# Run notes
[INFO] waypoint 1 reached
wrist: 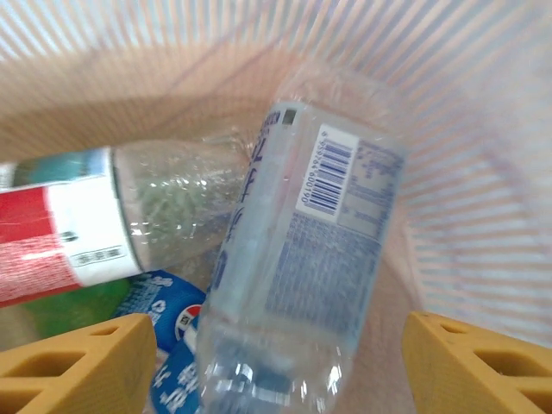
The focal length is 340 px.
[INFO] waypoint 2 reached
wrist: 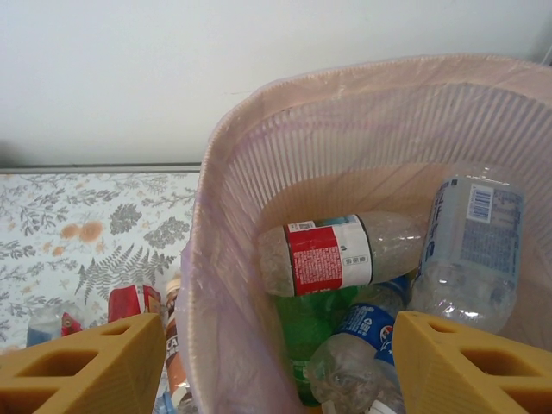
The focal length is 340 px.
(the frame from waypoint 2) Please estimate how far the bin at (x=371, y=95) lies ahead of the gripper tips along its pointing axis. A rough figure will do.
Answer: Estimated 20 centimetres.
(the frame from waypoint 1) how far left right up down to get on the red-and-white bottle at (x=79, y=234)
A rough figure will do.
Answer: Correction is 8 centimetres left and 0 centimetres up.
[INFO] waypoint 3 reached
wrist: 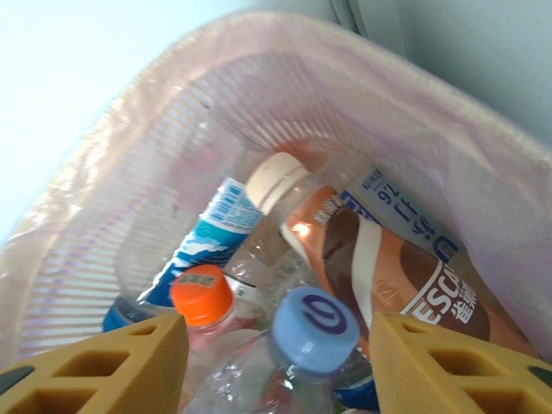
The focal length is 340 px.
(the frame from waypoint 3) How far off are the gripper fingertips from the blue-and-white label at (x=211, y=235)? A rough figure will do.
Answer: Close to 11 centimetres.
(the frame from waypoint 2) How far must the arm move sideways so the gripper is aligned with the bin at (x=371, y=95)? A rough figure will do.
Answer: 7 centimetres right or so.
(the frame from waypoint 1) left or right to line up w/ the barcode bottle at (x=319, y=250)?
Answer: The barcode bottle at (x=319, y=250)? right.
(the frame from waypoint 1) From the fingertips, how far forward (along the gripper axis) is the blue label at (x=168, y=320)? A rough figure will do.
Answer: Close to 8 centimetres.
